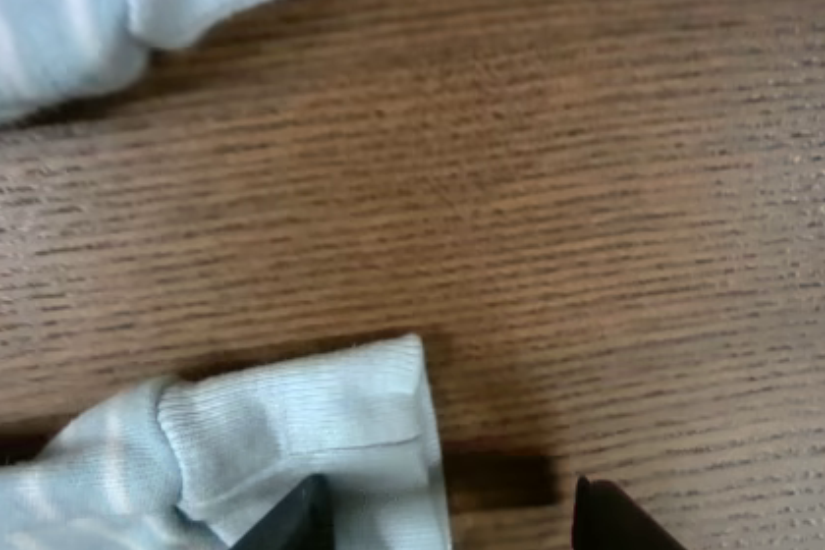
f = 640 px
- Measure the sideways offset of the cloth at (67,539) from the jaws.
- The side-to-side move that centers the gripper on the cloth at (67,539) is 56 mm left.
